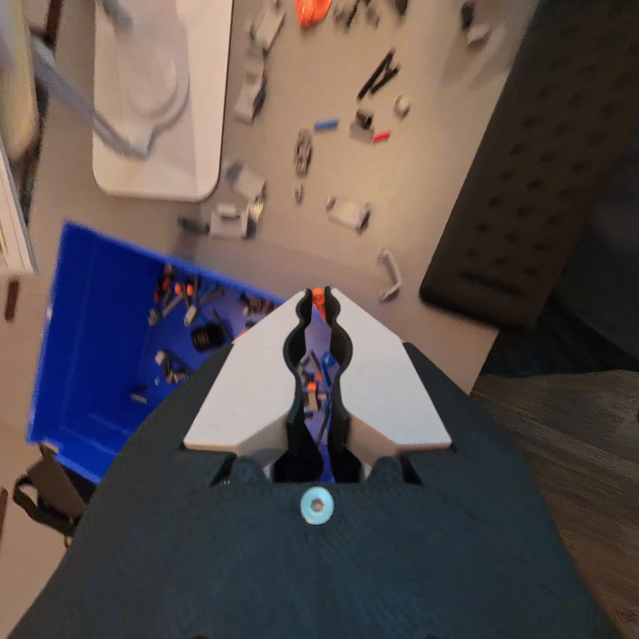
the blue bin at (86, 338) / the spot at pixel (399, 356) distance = 0.316 m
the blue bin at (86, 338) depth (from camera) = 0.269 m
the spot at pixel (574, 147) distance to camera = 0.212 m
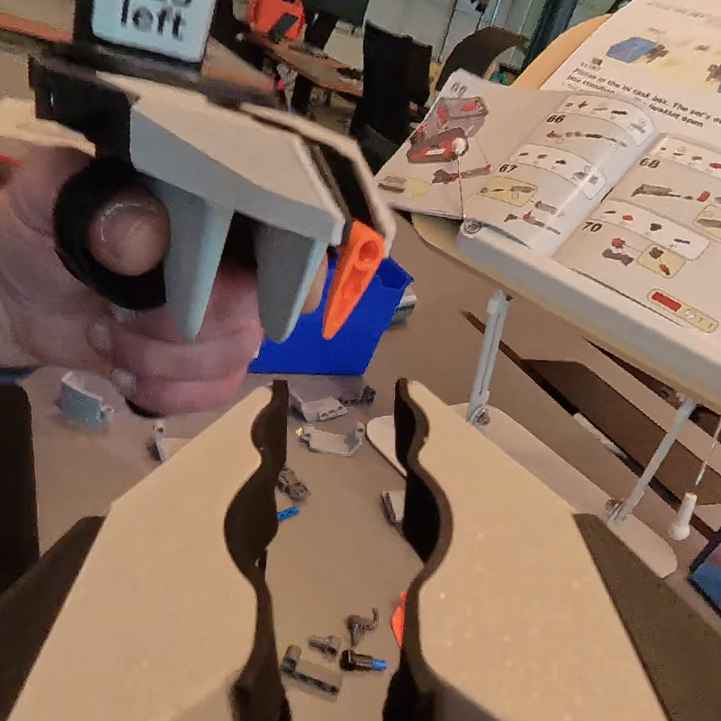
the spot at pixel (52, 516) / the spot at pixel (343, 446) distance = 0.214 m
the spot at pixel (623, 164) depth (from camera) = 0.441 m
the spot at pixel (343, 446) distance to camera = 0.488 m
